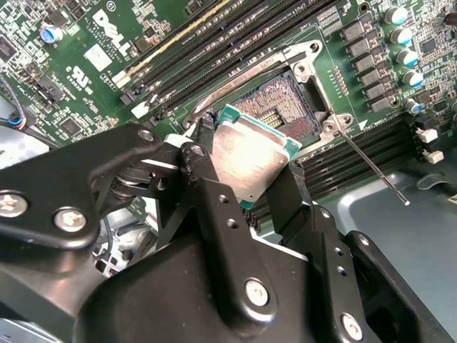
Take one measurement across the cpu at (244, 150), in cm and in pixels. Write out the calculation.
Physical span: about 4.4 cm
Endpoints: (214, 123), (275, 178)
Apparent span = sqrt((275 - 214)^2 + (178 - 123)^2) = 82 px
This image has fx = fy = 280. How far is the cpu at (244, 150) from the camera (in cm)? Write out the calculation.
Depth = focal length * physical span / apparent span = 280 * 4.4 / 82 = 15.0 cm
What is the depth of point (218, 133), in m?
0.14
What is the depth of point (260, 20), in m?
0.16
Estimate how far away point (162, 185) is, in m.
0.11
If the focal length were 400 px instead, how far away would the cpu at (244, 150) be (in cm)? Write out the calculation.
Depth = focal length * physical span / apparent span = 400 * 4.4 / 82 = 21.5 cm
